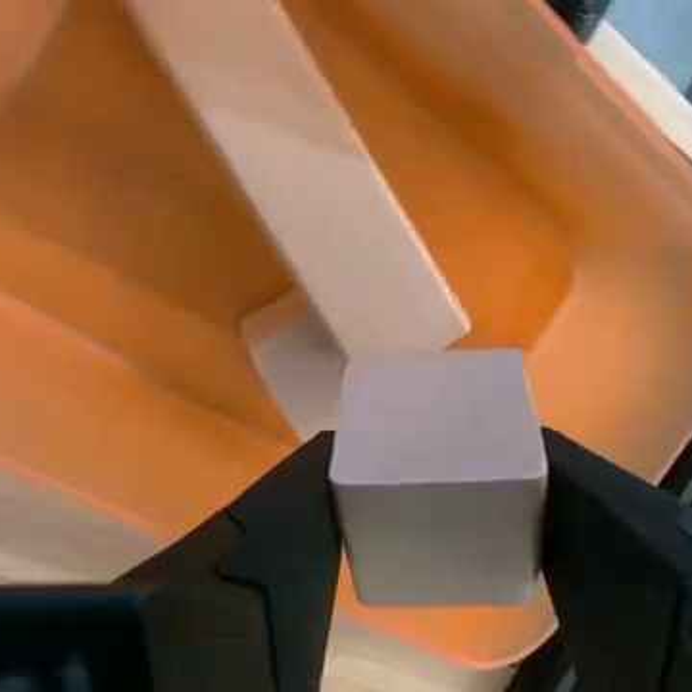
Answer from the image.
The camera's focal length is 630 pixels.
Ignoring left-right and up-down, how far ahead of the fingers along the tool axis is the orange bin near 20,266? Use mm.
About 63 mm

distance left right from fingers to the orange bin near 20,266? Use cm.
Left by 10.5 cm

